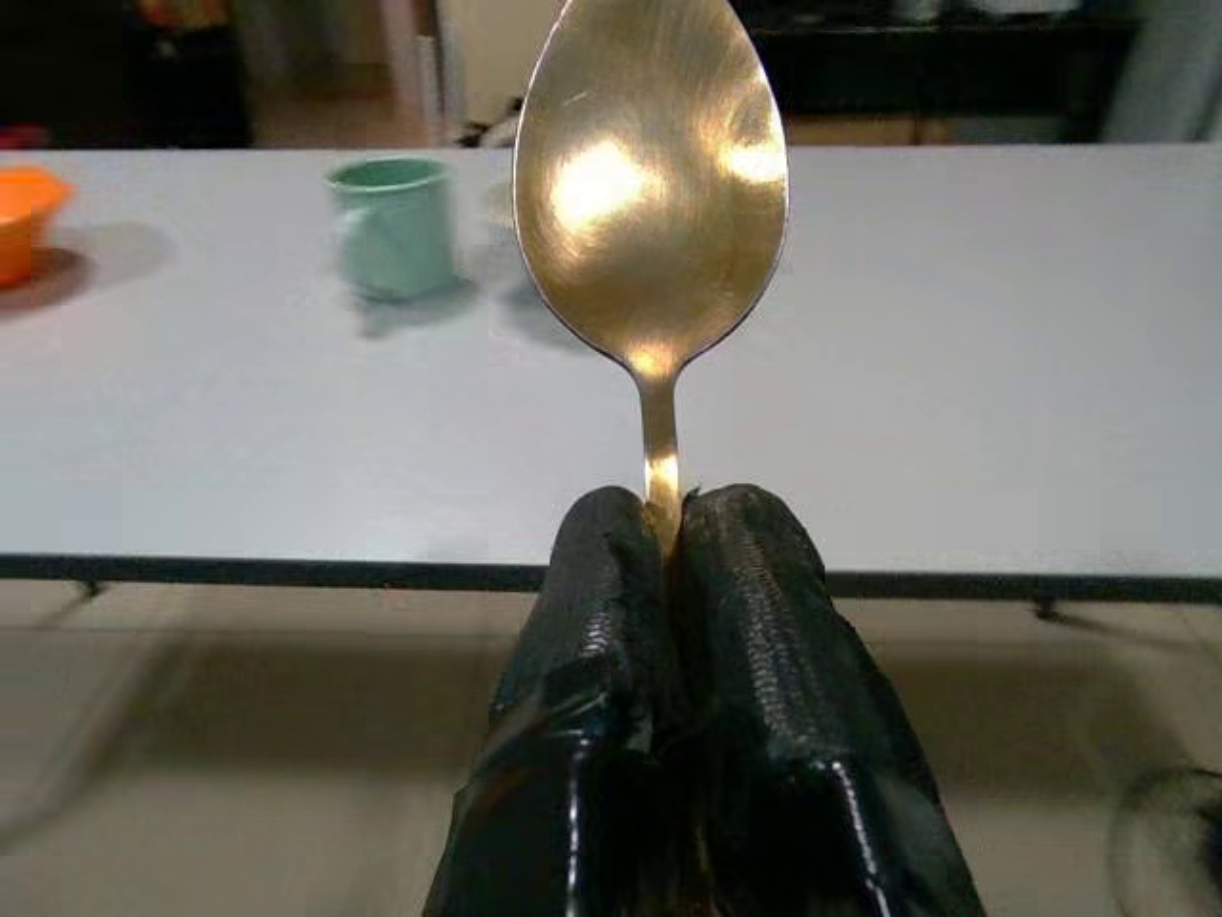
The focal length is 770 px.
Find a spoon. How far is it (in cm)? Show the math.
Location: (652, 170)
Edge pixels: (535, 279), (768, 279)
Size in pixels = 768 - 535 = 233 px
True size ≈ 3.6 cm
Distance = focal length * true size / size in pixels = 770 * 3.6 / 233 = 11.9 cm
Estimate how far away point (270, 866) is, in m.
0.86
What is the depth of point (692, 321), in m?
0.12
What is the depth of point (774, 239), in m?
0.12
